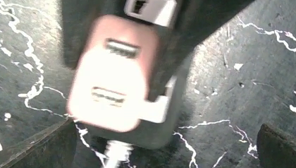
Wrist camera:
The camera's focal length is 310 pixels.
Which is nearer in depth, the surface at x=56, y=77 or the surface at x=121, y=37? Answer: Of the surface at x=56, y=77 and the surface at x=121, y=37, the lower depth value goes to the surface at x=121, y=37.
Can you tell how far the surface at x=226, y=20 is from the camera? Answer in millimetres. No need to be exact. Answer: The surface at x=226, y=20 has a depth from the camera of 79mm.
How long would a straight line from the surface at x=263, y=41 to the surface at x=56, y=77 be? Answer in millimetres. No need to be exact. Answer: Going straight from the surface at x=263, y=41 to the surface at x=56, y=77 covers 141mm.
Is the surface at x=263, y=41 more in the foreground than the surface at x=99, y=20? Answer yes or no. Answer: No.
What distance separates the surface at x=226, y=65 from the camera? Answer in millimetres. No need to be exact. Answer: The camera sees the surface at x=226, y=65 at a depth of 208mm.
